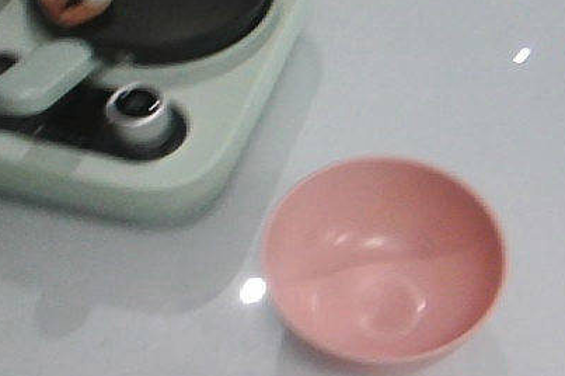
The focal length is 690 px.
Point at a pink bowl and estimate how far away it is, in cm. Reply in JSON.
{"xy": [383, 250], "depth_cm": 42.6}
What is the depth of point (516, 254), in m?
0.453
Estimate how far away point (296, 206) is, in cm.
40.8
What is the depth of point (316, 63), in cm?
54.0
